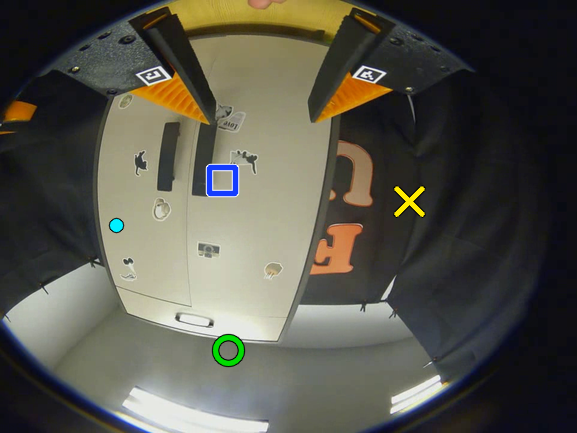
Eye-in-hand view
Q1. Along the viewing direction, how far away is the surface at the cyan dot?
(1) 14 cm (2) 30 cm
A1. (2) 30 cm

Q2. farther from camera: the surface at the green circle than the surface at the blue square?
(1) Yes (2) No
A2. (1) Yes

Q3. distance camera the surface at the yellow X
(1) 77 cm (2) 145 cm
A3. (1) 77 cm

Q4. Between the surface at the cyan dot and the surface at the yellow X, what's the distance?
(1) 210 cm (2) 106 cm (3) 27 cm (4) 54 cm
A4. (2) 106 cm

